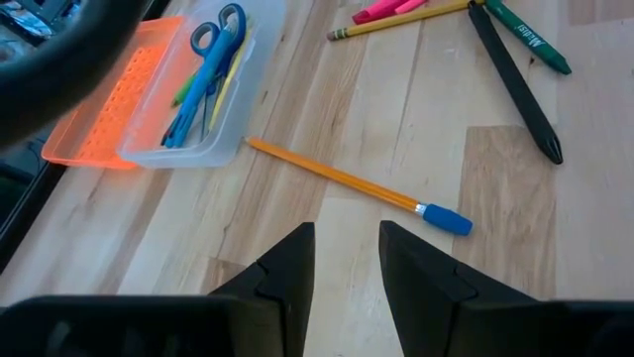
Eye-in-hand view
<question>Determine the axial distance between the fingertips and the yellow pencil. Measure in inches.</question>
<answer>8.0 inches.</answer>
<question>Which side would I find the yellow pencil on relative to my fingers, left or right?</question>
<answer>Right.</answer>
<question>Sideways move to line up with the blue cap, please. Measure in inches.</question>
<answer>2.4 inches to the right.</answer>
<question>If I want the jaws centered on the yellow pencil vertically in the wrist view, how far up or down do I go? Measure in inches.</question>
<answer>3.6 inches up.</answer>
